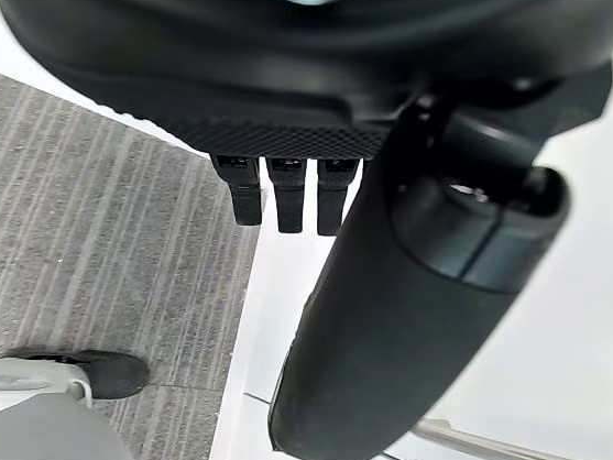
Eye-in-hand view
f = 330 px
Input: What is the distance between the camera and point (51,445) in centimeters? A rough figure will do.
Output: approximately 17 centimeters
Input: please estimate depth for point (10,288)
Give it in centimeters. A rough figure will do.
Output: approximately 50 centimeters
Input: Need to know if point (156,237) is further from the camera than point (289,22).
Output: yes
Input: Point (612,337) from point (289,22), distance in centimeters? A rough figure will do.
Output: approximately 18 centimeters
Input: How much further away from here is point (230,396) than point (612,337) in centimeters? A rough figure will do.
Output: approximately 40 centimeters
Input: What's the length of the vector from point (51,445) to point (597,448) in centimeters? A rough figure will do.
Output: approximately 27 centimeters
